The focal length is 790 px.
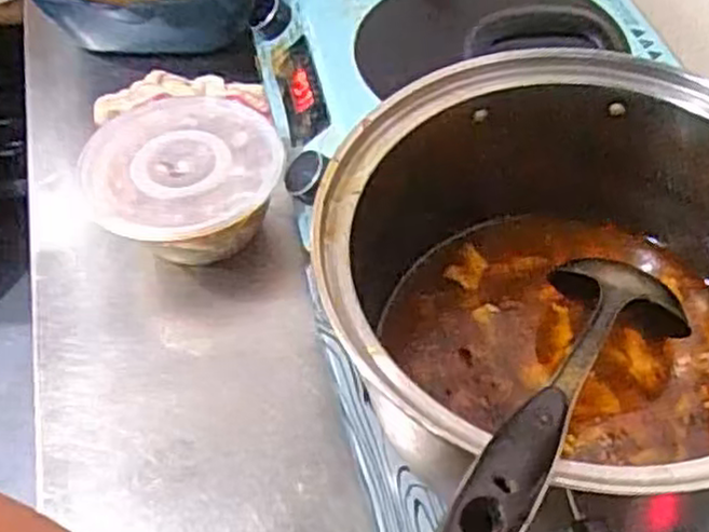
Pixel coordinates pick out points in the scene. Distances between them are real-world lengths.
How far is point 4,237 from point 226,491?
1.251 meters

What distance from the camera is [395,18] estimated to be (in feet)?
2.492

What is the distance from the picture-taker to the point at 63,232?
0.712 m

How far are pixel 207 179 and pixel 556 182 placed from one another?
0.891 feet

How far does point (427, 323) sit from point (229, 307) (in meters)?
0.199

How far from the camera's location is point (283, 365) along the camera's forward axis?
62.1 centimetres

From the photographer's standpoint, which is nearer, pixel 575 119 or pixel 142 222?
pixel 575 119

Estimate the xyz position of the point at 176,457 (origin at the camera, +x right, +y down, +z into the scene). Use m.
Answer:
(-0.120, 0.131, 0.575)

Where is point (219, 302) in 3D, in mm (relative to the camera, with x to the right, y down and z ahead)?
(-106, 29, 665)

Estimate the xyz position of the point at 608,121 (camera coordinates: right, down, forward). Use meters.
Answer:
(0.164, -0.094, 0.492)

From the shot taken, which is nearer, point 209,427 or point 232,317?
point 209,427

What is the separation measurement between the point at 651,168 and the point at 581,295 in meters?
0.096

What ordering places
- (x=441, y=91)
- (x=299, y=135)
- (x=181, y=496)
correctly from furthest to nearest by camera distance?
1. (x=299, y=135)
2. (x=181, y=496)
3. (x=441, y=91)

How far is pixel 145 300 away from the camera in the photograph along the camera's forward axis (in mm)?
667

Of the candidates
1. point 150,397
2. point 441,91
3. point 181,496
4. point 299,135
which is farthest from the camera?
point 299,135

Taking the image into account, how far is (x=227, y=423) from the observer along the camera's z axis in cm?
58.9

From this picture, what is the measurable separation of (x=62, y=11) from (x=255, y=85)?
0.789ft

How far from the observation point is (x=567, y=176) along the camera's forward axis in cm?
52.6

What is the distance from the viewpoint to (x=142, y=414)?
0.598 metres

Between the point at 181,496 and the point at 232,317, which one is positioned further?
the point at 232,317

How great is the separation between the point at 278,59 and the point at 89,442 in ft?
1.281

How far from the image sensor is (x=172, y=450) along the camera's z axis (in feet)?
1.894

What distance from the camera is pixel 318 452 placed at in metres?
0.560
